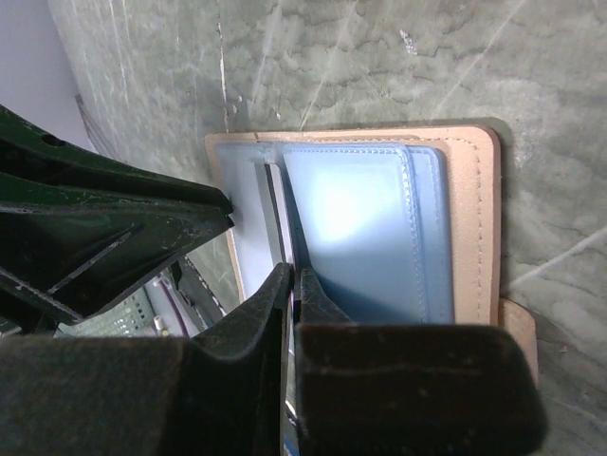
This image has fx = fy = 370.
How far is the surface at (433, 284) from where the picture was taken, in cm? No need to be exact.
10

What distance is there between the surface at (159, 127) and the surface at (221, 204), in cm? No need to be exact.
13

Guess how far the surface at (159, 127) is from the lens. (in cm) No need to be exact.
27

